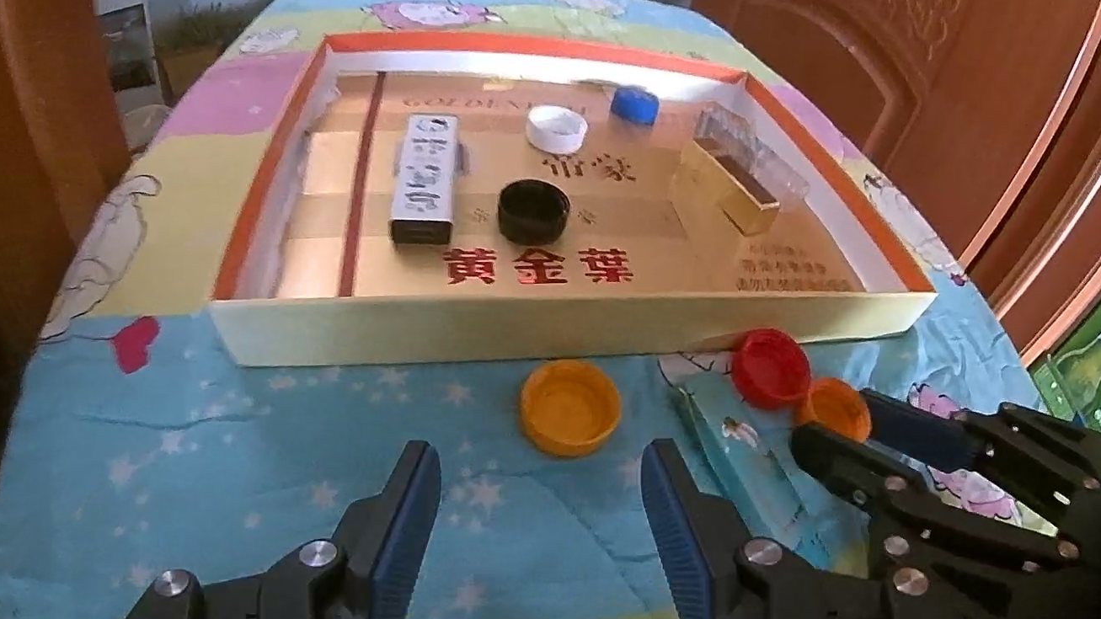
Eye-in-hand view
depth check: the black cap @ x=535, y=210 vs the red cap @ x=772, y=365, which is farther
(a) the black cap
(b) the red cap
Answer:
a
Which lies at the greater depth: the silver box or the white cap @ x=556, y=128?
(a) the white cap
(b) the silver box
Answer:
a
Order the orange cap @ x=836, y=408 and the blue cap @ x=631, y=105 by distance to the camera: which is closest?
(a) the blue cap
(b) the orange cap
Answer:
b
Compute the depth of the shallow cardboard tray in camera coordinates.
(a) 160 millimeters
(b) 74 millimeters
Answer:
a
